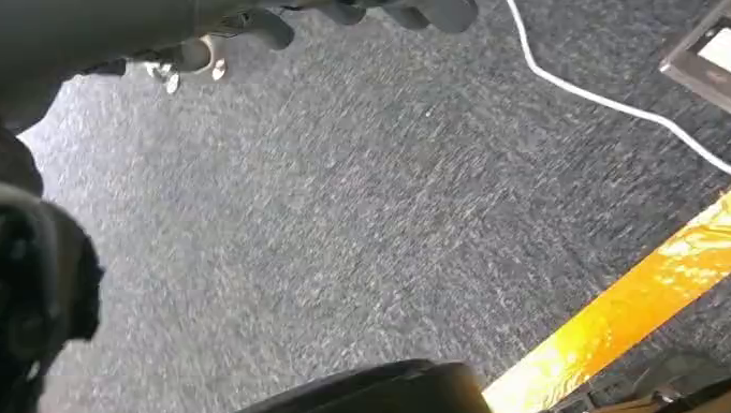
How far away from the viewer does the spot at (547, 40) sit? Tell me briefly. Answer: Seen from the camera, the spot at (547, 40) lies at a depth of 57.4 cm.
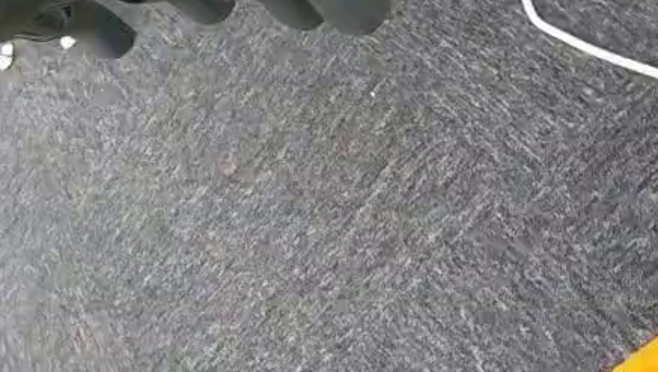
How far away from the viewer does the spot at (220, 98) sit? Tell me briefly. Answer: Seen from the camera, the spot at (220, 98) lies at a depth of 77.2 cm.
